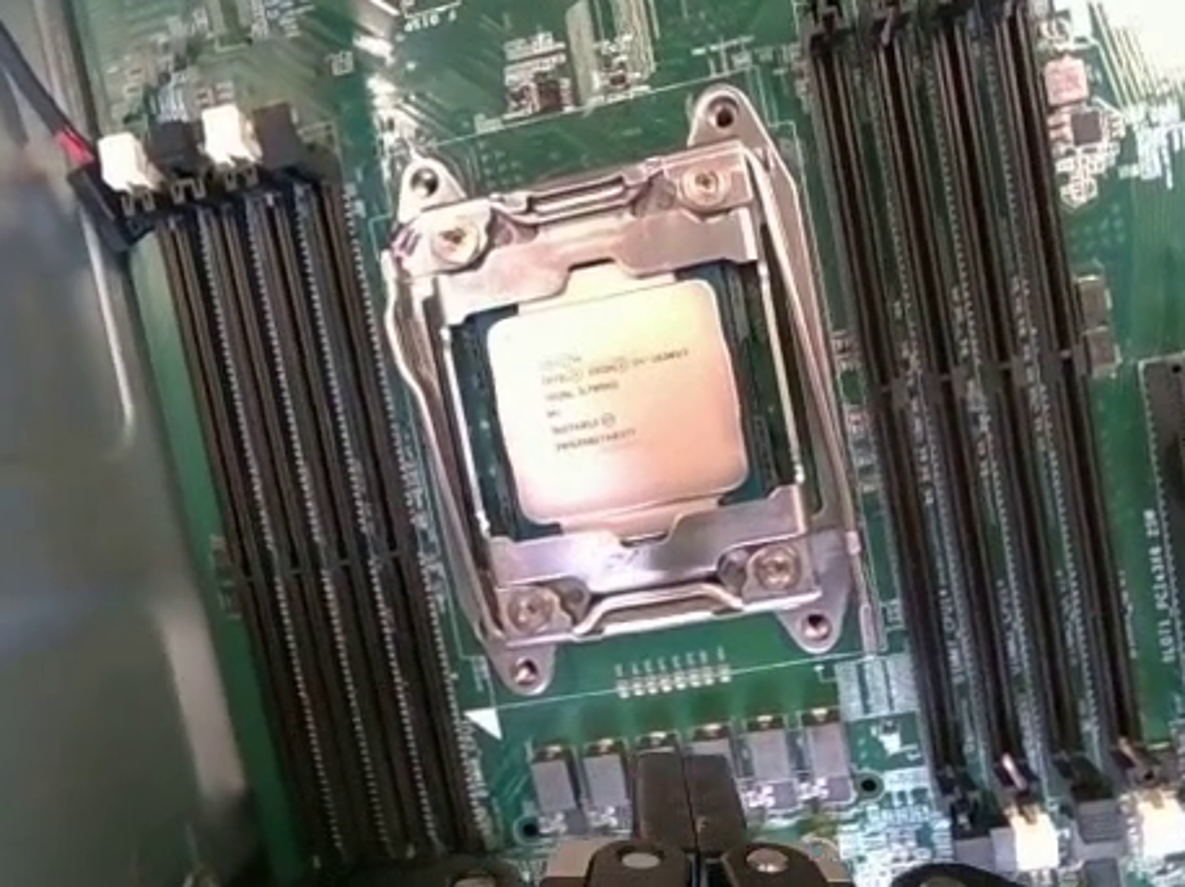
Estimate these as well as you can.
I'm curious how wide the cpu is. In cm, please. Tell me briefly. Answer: That'd be about 4.2 cm.
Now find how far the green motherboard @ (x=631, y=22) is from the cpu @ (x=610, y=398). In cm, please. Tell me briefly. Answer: Best guess: 6.8 cm.
